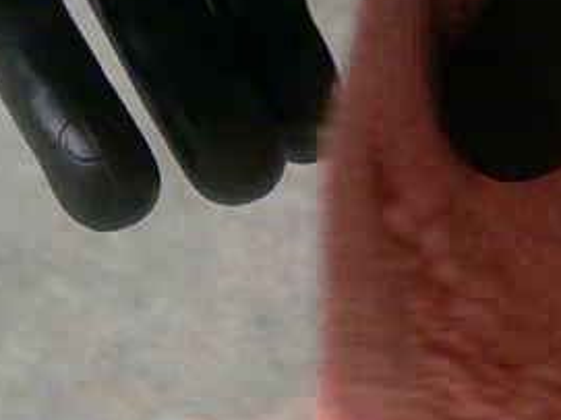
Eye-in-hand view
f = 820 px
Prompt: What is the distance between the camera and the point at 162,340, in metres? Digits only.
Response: 0.573

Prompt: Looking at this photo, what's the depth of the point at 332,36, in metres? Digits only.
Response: 0.608

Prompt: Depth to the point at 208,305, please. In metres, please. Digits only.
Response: 0.580

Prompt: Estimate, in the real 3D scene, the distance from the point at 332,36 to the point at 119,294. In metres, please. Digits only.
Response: 0.245

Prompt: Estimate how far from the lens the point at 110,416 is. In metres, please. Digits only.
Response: 0.564

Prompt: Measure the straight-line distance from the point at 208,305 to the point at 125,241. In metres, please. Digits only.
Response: 0.073

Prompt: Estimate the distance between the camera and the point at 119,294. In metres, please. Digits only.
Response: 0.569

